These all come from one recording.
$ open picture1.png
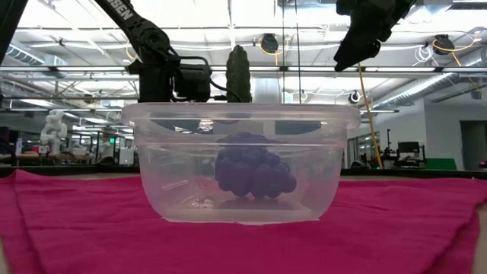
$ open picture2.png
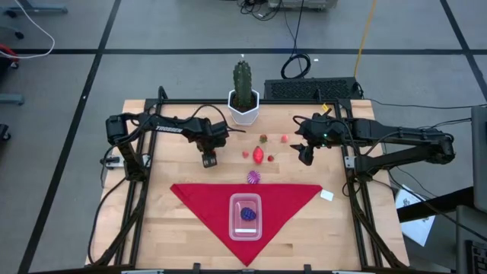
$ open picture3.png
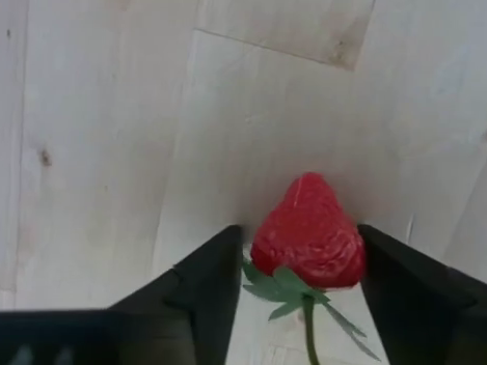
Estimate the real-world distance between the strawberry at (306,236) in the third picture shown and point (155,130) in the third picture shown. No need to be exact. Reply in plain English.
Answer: A straight line from the strawberry at (306,236) in the third picture shown to point (155,130) in the third picture shown would be 0.06 meters long.
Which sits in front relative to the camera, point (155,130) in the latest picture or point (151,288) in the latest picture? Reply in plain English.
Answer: Of point (155,130) in the latest picture and point (151,288) in the latest picture, the camera is closer to point (151,288) in the latest picture.
